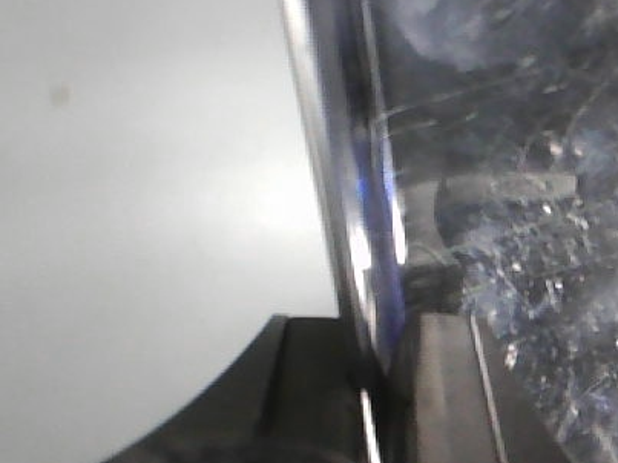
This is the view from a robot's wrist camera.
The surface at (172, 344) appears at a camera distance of 980 millimetres.
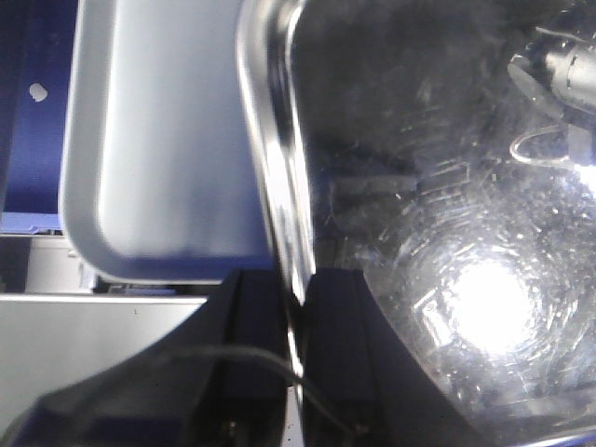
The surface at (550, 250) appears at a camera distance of 159 millimetres.
